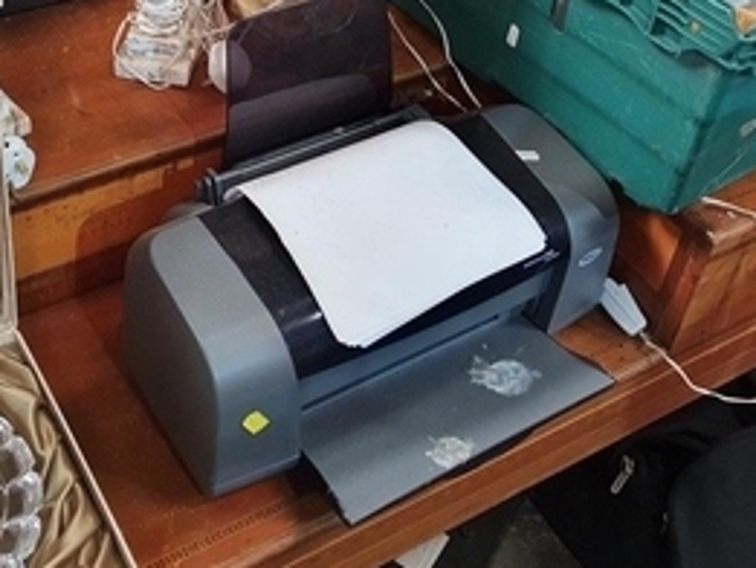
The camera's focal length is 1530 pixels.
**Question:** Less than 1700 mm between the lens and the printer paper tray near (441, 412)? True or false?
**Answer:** True

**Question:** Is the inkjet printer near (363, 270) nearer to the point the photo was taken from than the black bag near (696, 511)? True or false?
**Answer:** True

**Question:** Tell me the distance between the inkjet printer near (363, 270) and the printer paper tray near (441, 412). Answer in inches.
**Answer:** About 6.4 in

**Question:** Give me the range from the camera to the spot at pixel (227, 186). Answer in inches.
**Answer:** About 50.9 in

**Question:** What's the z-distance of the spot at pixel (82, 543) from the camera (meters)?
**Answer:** About 1.158 m

